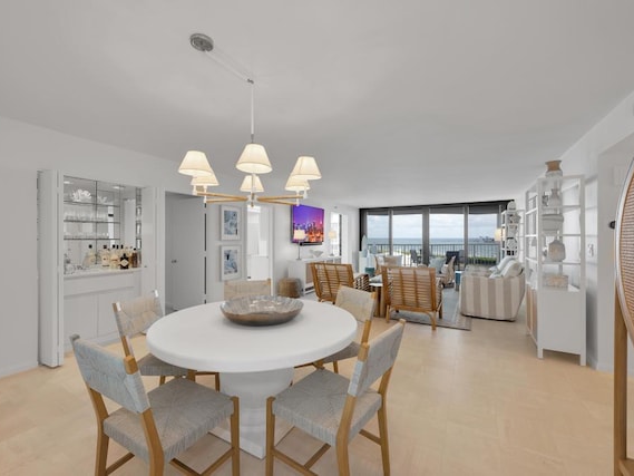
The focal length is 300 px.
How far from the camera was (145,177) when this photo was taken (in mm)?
3759

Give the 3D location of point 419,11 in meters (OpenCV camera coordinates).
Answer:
(0.47, -1.05, 1.44)

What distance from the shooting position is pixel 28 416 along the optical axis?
2.04 meters

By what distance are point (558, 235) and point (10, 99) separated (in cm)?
506

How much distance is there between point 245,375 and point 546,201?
150 inches

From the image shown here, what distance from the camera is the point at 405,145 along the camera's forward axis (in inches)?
139

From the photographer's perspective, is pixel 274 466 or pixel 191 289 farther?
pixel 191 289

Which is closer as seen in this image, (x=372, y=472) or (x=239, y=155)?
(x=372, y=472)

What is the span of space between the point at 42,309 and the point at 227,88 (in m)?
2.78

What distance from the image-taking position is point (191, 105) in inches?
93.7

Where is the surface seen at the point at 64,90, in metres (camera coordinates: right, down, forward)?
(-1.84, -1.07, 2.13)

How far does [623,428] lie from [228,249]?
458 centimetres

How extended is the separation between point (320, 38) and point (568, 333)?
138 inches

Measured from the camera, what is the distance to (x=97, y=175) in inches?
128

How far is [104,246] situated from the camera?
3.85 meters

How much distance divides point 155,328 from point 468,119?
2971 mm

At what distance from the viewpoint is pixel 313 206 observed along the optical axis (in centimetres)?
783

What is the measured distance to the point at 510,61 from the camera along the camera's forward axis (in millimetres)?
1879

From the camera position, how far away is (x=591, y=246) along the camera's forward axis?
314 cm

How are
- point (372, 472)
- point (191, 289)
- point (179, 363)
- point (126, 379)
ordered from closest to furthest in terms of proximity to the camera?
point (126, 379)
point (179, 363)
point (372, 472)
point (191, 289)

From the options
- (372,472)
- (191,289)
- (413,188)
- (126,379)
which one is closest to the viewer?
(126,379)

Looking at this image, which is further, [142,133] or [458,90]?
[142,133]

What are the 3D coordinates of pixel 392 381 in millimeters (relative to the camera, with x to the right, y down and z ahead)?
(641, 1231, 2633)
